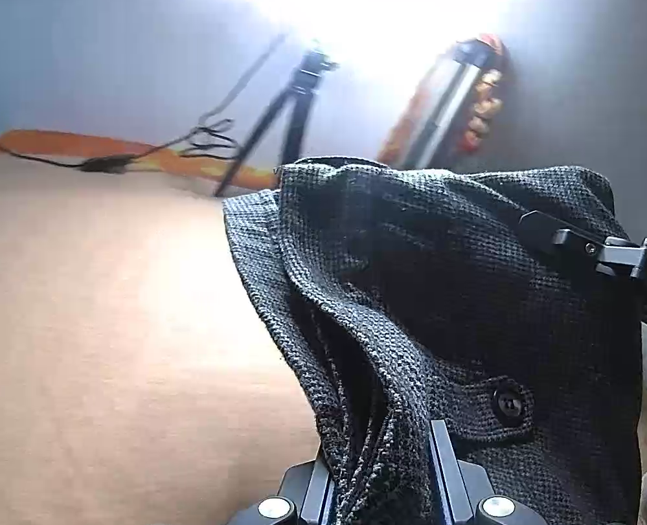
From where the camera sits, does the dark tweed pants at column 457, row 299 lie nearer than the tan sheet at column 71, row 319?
yes
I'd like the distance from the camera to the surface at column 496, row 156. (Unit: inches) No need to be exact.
Approximately 23 in.
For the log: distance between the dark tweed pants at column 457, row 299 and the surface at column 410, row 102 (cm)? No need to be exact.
44 cm
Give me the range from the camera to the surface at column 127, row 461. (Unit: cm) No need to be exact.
Its depth is about 19 cm.
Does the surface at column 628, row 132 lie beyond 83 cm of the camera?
no
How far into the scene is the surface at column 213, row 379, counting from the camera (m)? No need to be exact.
Looks like 0.27 m.
